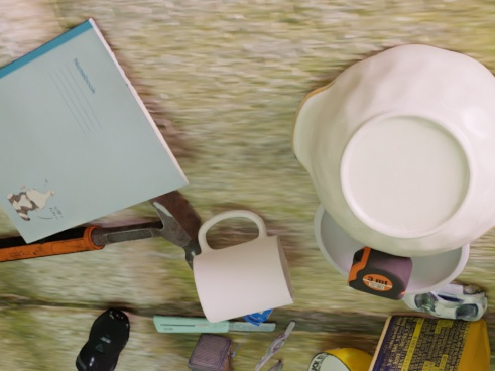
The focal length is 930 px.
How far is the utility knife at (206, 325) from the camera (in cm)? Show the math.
Opposite edges: (153, 323), (275, 329)
True size across the line of sight ≈ 14.8 cm
Size in pixels = sqrt((275 - 153)^2 + (329 - 323)^2) = 122 px
Distance from the camera = focal length * true size / size in pixels = 930 * 14.8 / 122 = 112.8 cm
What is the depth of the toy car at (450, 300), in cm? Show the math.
Opposite edges: (403, 297), (487, 305)
True size across the line of sight ≈ 8.8 cm
Size in pixels = sqrt((487 - 403)^2 + (305 - 297)^2) = 84 px
Distance from the camera = focal length * true size / size in pixels = 930 * 8.8 / 84 = 97.4 cm
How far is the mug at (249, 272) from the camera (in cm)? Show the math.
Opposite edges: (225, 211), (250, 313)
True size across the line of sight ≈ 11.1 cm
Size in pixels = sqrt((250 - 225)^2 + (313 - 211)^2) = 105 px
Distance from the camera = focal length * true size / size in pixels = 930 * 11.1 / 105 = 98.3 cm
